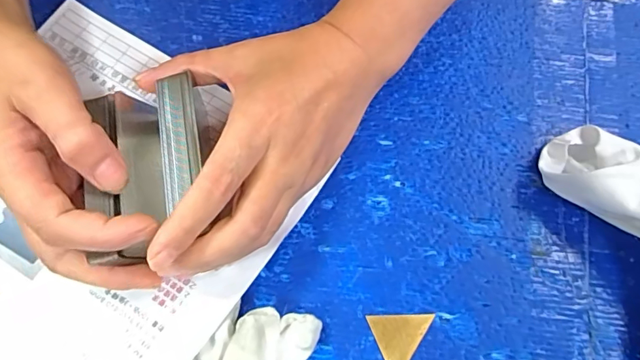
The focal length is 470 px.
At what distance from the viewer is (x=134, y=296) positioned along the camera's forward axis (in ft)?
0.862

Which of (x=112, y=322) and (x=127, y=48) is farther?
(x=127, y=48)

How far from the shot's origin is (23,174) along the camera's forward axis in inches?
8.48

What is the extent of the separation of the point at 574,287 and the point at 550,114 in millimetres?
108

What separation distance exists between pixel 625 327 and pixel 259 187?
21.6 cm

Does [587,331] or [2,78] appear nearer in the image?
[2,78]

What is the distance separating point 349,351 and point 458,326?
62 millimetres

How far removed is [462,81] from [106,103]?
213 mm

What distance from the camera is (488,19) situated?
31.6 cm

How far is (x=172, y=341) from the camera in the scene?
0.247 meters

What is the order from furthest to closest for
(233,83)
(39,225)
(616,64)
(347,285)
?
(616,64) → (347,285) → (233,83) → (39,225)

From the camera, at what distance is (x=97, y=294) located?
263 mm

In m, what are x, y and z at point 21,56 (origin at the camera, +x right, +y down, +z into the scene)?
(-0.142, -0.059, 0.225)

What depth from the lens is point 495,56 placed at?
30.8 cm

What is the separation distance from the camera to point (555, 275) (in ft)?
0.877

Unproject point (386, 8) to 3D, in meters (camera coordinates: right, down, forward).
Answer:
(0.036, -0.091, 0.247)

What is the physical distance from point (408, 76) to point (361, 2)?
0.070 metres

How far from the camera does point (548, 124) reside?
29.4 cm

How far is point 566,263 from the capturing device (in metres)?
0.269

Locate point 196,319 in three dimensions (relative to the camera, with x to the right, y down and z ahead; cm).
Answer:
(-6.6, 7.4, 25.1)

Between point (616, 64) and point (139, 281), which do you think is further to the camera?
point (616, 64)

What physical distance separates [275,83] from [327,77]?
3.0 cm

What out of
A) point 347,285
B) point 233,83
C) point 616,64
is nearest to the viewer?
point 233,83
